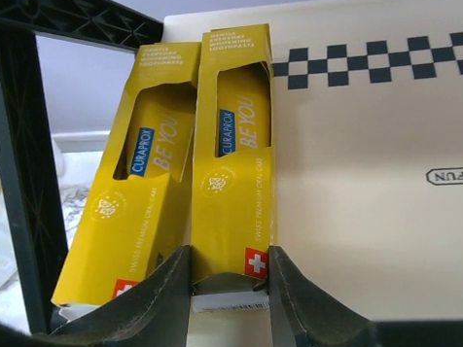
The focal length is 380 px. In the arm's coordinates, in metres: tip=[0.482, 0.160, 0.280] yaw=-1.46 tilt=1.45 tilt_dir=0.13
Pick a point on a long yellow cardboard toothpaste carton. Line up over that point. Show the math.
Long yellow cardboard toothpaste carton: pixel (233, 200)
Where the gripper would land: (230, 255)
Error right in the picture ≈ 0.002 m
Error up in the picture ≈ 0.022 m
Picture right, in the arm's axes = (cos(yaw), sin(yaw)) = (cos(-1.46), sin(-1.46)) = (0.111, -0.994)
Picture up, in the arm's axes = (-sin(yaw), cos(yaw)) = (0.994, 0.111)
Move = error right * picture right + error up * picture up = 0.002 * (0.111, -0.994) + 0.022 * (0.994, 0.111) = (0.022, 0.000) m
Goal = tip + move = (0.482, 0.160) + (0.022, 0.000) = (0.504, 0.160) m
Distance to move = sqrt(0.022^2 + 0.000^2) = 0.022 m
Already lined up (within 0.02 m)? 0.022 >= 0.02, so no
